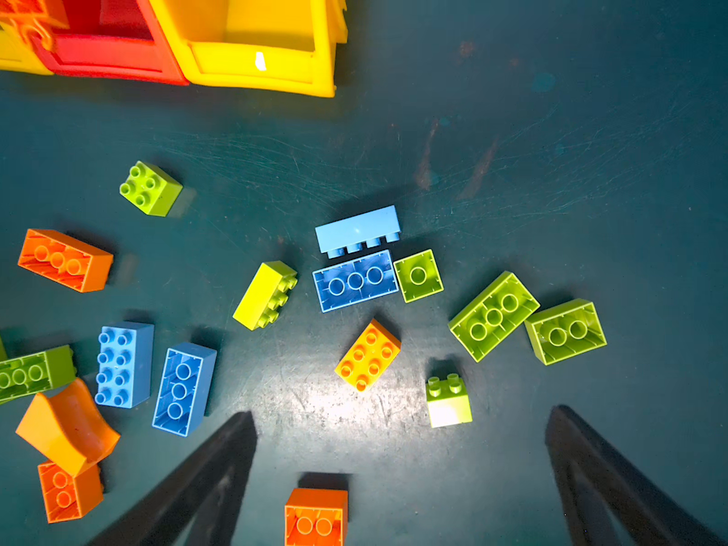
- Estimate depth: pixel (197, 469). Give it in centimeters. Digits only.
= 7.7
- Is pixel (192, 349) more than 10 cm from where the picture was taken?
= Yes.
- Pixel (606, 451) and pixel (724, 516): how much farther off is the second one in centimeters? Digits only.
= 16.5
- How far away from the viewer does pixel (339, 505) sit in centimeters? Digits only.
= 26.4
- Give me the depth of pixel (126, 133). Give it in centimeters. Digits only.
= 29.4
- Say the depth of pixel (480, 253). Give it in centimeters. Digits only.
= 25.2
